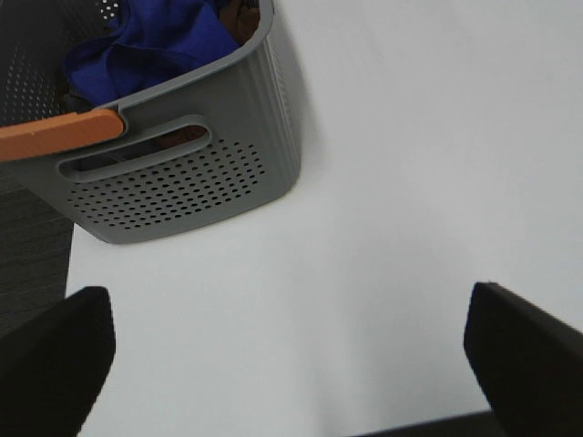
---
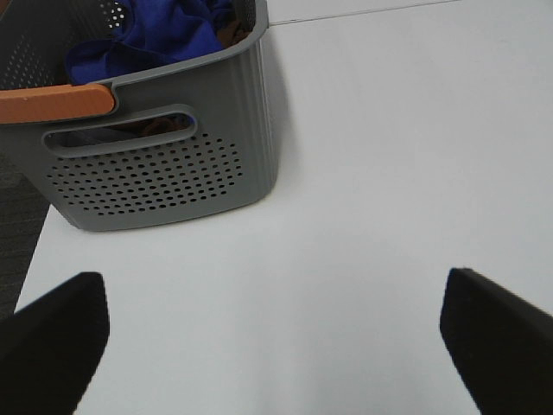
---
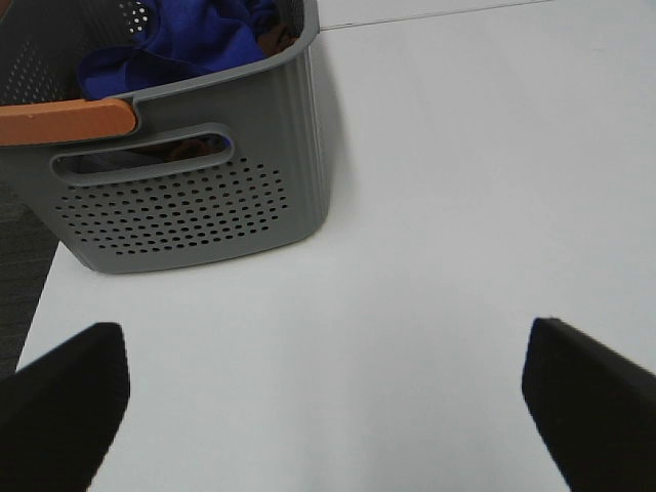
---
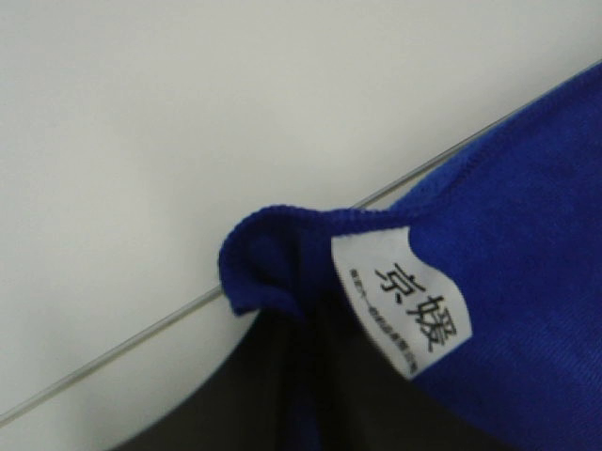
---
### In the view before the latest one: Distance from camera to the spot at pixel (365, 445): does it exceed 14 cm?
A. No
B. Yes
B. Yes

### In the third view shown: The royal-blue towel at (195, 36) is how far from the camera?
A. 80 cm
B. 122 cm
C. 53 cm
C. 53 cm

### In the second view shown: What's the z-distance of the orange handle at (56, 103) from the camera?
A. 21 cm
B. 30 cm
B. 30 cm

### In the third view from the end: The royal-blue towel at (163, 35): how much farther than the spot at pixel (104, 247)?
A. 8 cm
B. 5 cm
A. 8 cm

